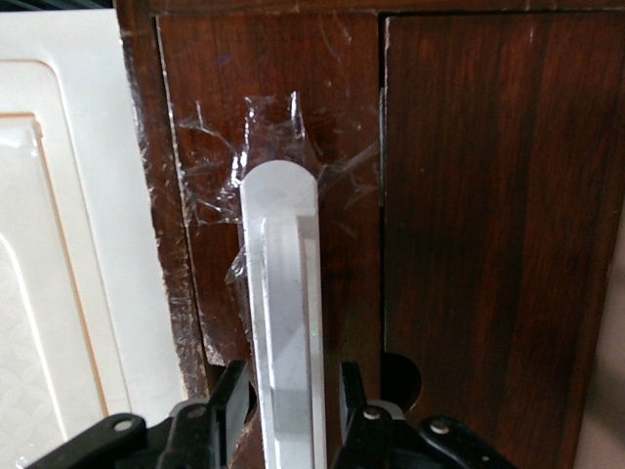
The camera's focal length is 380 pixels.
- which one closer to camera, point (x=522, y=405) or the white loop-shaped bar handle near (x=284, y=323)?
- the white loop-shaped bar handle near (x=284, y=323)
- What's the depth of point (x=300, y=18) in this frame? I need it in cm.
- 13.7 cm
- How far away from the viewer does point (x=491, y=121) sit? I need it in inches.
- 6.0 in
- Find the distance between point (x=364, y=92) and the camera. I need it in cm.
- 14.6 cm
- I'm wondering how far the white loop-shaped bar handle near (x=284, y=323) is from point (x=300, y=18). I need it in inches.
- 4.3 in
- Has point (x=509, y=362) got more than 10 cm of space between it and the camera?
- yes
